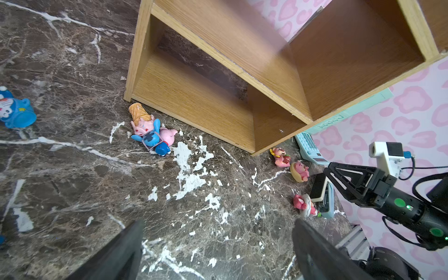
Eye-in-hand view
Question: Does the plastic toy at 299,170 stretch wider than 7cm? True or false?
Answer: false

